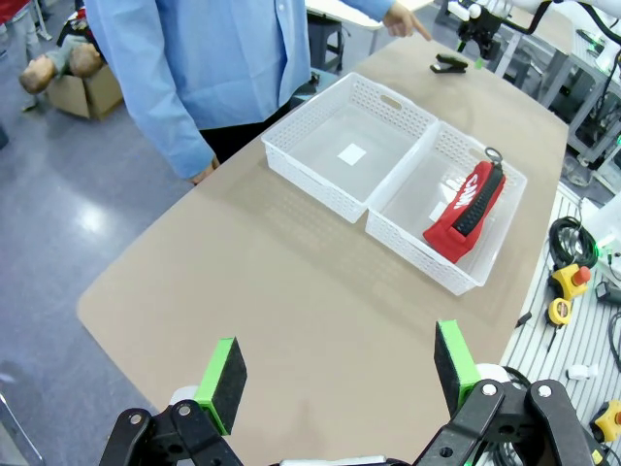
Nearer to camera: point (564, 449), or point (274, 149)? Tell me briefly.
=> The closer one is point (564, 449).
Estimate depth: point (269, 233). Tell me briefly.
=> Estimated at 57.2 centimeters.
Depth reading at point (395, 179)? Tell me briefly.
=> Its depth is about 58.3 centimeters.
